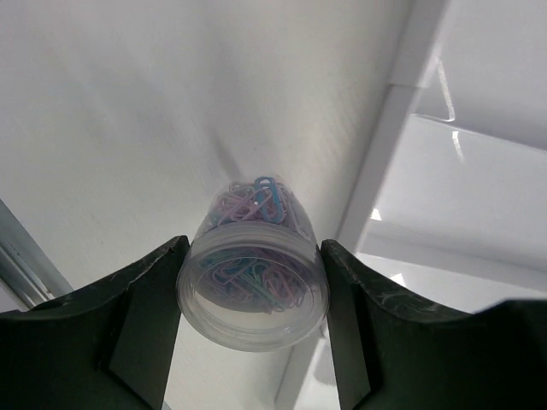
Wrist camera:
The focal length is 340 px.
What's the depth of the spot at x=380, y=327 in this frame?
About 7.0 centimeters from the camera.

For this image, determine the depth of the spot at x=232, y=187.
That's 21.4 centimeters.

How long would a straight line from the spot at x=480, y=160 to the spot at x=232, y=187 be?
Somewhere around 15.2 centimeters.

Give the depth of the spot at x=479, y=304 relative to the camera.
24.1 centimeters, roughly.

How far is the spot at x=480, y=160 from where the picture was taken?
19.9 centimeters from the camera.

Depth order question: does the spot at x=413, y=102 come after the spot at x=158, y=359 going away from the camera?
yes

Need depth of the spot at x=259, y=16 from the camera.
That's 17.7 centimeters.

